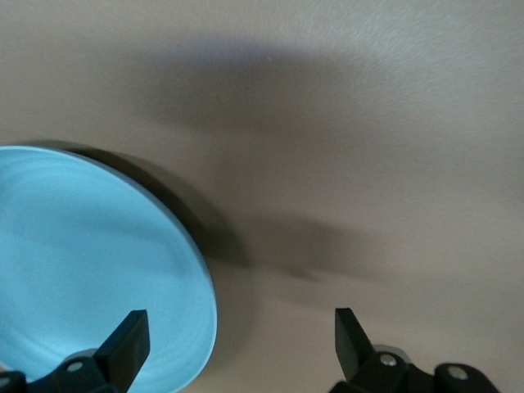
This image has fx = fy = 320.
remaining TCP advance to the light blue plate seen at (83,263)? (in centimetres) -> 5.3 cm
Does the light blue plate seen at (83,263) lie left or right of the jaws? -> left
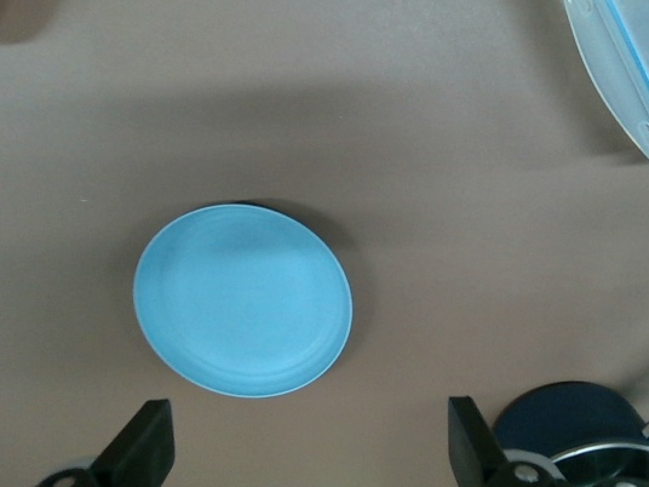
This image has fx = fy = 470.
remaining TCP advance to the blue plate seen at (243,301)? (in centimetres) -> 27.9 cm
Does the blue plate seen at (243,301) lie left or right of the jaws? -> left
